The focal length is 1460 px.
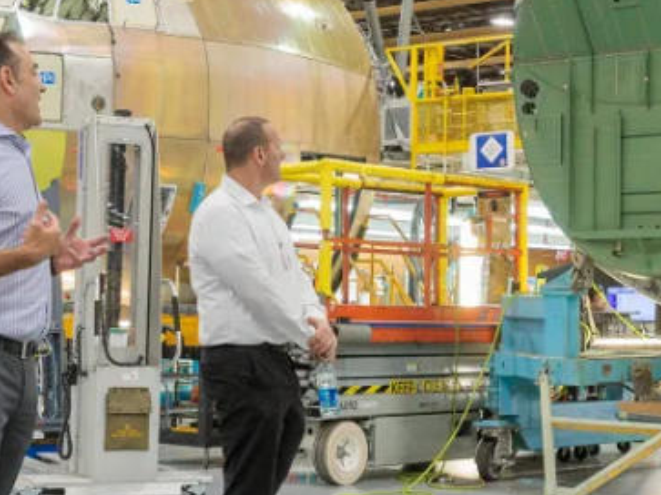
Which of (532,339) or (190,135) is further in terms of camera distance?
(190,135)

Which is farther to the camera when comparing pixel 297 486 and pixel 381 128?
pixel 381 128

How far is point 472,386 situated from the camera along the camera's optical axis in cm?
1169

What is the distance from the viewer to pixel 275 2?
14982 millimetres

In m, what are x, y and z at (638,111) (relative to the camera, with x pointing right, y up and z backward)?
(1.97, 0.87, -9.24)

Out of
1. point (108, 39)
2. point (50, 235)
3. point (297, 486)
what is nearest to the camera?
point (50, 235)

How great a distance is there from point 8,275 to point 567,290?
19.5ft

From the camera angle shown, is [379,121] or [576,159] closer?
[576,159]

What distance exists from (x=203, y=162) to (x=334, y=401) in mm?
3799

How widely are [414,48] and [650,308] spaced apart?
1656cm

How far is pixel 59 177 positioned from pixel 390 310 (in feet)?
12.1

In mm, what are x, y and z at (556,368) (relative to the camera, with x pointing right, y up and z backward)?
(1506, -814, -9721)

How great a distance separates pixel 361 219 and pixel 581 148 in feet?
20.2

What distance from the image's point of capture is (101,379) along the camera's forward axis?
9.93 meters

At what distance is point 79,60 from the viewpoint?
13.5 m

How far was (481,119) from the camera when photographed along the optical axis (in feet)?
73.7

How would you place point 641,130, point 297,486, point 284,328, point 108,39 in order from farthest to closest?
point 108,39 → point 297,486 → point 641,130 → point 284,328

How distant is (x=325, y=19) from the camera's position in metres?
15.6

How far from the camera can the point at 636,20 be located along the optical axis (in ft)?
29.8

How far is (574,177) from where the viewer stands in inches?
379

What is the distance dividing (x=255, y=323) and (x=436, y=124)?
56.1ft

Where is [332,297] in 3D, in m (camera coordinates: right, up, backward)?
(0.02, -0.39, -11.55)

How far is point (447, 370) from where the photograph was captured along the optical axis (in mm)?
11815
